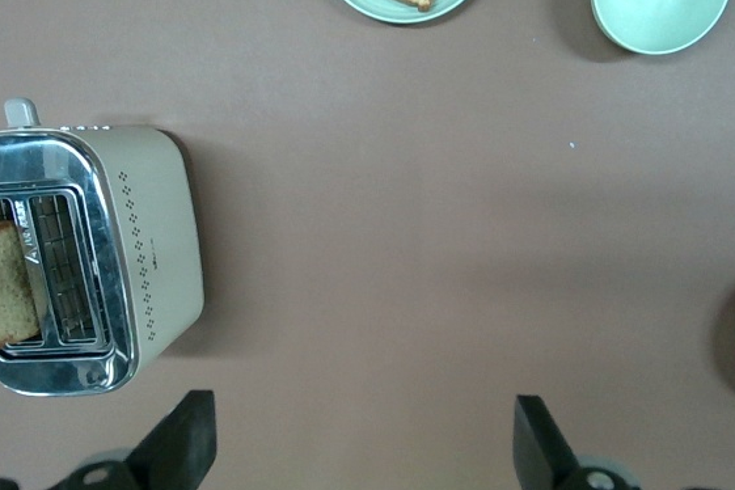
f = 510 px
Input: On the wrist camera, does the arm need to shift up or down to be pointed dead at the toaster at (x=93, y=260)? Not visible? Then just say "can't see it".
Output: Up
